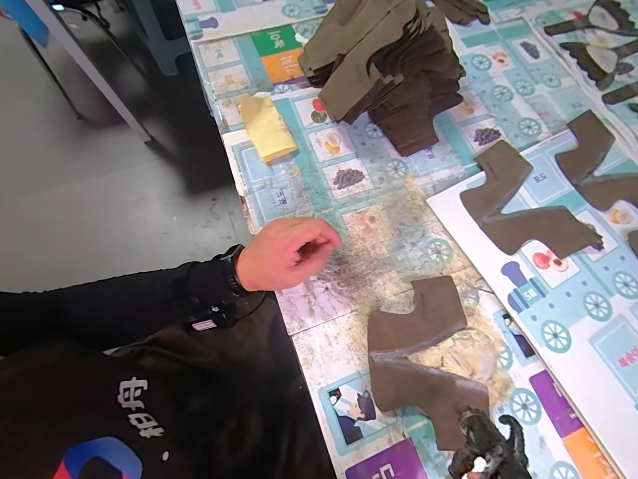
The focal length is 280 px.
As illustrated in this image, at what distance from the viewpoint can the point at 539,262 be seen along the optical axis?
40.5cm

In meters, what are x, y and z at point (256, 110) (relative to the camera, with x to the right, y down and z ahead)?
(-0.107, -0.222, 0.486)

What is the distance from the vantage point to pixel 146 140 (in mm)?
1481

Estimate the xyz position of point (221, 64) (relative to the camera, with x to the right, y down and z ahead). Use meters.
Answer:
(-0.190, -0.340, 0.550)

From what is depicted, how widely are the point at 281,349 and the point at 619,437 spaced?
494mm

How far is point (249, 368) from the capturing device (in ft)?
1.743

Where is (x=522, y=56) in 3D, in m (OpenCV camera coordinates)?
(0.411, -0.371, 0.574)

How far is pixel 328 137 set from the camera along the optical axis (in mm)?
475

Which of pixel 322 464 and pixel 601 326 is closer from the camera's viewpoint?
pixel 601 326

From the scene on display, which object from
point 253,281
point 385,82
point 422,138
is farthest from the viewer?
point 422,138

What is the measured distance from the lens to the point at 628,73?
0.567 meters

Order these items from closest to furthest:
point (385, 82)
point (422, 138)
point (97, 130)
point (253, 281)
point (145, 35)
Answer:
point (253, 281), point (385, 82), point (422, 138), point (97, 130), point (145, 35)

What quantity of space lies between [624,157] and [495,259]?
33.5 cm

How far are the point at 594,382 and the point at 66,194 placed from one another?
200.0 cm

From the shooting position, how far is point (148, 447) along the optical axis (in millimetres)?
279

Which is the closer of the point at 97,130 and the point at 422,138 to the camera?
the point at 422,138

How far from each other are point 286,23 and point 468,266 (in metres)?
0.606

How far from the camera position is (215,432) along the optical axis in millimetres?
407

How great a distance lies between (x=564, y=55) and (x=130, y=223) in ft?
5.333

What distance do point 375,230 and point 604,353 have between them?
33.2cm

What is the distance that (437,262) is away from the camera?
0.409m

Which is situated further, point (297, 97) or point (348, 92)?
point (297, 97)

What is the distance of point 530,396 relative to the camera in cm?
35.7
